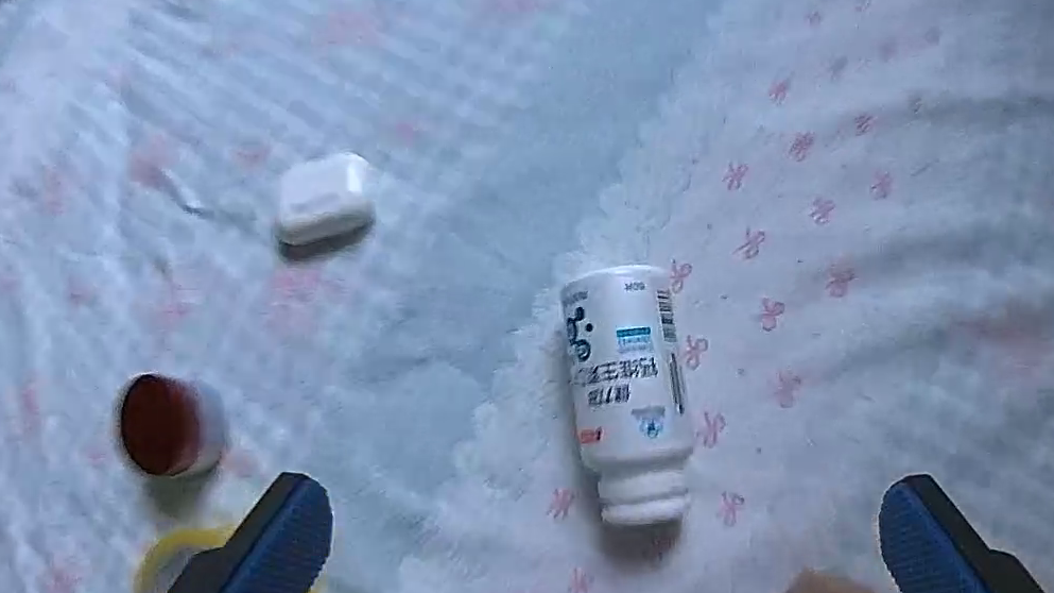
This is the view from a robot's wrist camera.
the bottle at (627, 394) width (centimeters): 5
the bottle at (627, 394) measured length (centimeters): 11
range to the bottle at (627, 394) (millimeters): 254
